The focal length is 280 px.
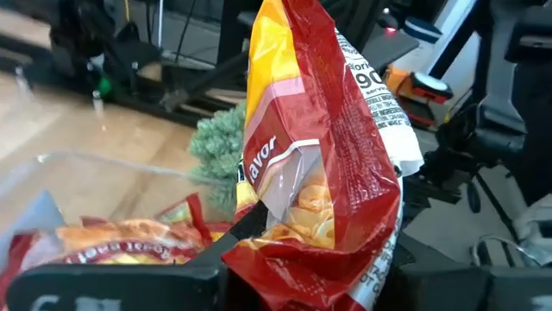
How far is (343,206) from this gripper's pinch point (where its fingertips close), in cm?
4.4

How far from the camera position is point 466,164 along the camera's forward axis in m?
0.425

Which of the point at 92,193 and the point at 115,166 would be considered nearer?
the point at 92,193

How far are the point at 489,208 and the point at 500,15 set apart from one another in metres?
1.955

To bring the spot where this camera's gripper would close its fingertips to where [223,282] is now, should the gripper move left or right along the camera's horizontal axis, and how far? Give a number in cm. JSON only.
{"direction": "left", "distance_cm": 1.8}

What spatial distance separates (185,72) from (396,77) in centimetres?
263.5

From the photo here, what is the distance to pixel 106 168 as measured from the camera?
0.347 metres

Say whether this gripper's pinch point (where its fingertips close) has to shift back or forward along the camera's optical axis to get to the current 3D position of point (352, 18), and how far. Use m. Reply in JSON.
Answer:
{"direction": "forward", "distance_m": 0.199}

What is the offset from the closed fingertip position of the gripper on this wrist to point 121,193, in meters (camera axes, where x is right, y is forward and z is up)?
(-0.194, 0.215, -0.022)

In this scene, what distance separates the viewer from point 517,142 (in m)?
0.373

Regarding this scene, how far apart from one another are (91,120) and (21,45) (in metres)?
0.207

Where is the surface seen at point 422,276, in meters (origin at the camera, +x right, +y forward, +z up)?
(0.026, 0.050, -0.021)

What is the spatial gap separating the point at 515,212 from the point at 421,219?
734 mm

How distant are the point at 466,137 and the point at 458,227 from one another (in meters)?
1.584

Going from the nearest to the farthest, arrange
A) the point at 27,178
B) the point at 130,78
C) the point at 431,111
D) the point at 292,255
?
the point at 292,255
the point at 27,178
the point at 130,78
the point at 431,111

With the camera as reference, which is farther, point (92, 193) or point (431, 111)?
point (431, 111)

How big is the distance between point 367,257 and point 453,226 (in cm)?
194.9

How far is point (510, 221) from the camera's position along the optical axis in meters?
1.756

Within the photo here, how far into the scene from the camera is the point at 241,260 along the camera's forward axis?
60mm

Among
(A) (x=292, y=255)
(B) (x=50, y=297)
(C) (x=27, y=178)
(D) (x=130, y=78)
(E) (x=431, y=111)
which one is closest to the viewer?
(B) (x=50, y=297)

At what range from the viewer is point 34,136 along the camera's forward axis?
351mm

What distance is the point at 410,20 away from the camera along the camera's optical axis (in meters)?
2.762

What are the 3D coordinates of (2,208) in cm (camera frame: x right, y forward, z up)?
(-27.7, 27.7, -5.0)

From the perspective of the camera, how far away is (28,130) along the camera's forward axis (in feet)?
1.171

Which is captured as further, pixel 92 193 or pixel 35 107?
pixel 35 107

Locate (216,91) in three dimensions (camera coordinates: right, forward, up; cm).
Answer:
(-11.3, 51.0, 12.3)

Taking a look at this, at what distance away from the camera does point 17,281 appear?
0.036 metres
